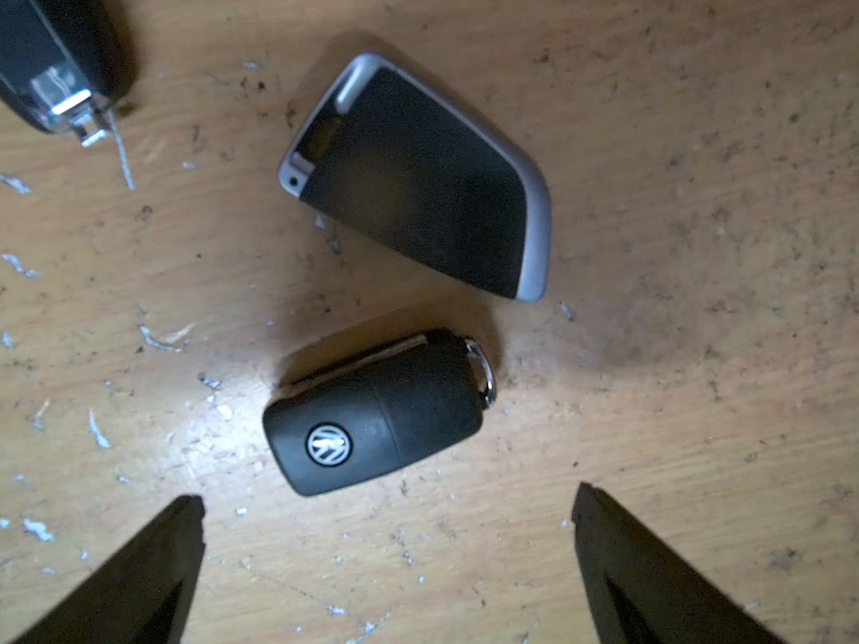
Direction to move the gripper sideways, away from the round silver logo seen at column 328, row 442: right.
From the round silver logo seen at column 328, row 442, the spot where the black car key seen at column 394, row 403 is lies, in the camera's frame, 1.9 centimetres right, 1.1 centimetres up and 0.2 centimetres back.
